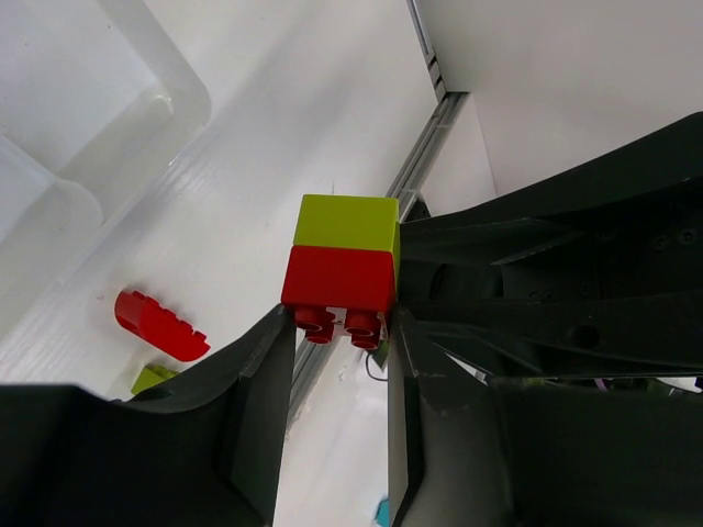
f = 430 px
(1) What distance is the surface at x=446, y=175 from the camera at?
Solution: Roughly 60.0 centimeters
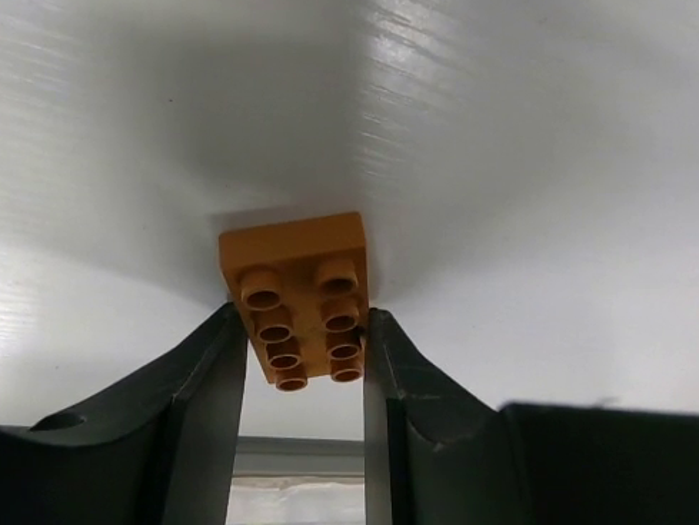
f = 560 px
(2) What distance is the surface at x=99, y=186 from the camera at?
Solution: Roughly 10.5 centimeters
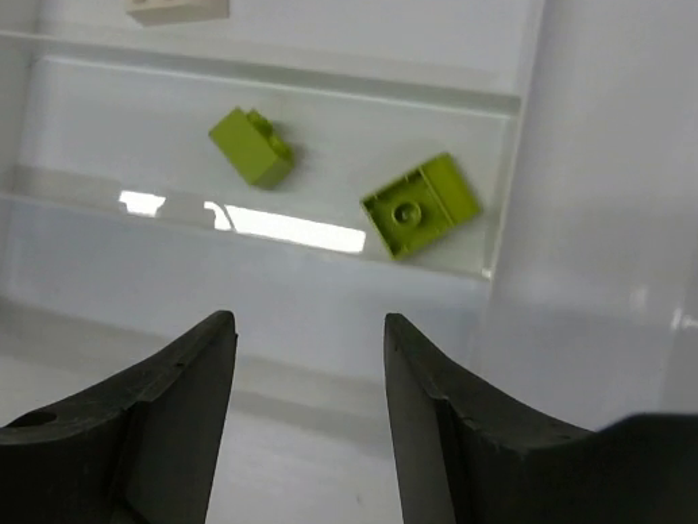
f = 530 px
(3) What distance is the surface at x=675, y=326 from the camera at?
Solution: Roughly 24.9 centimeters
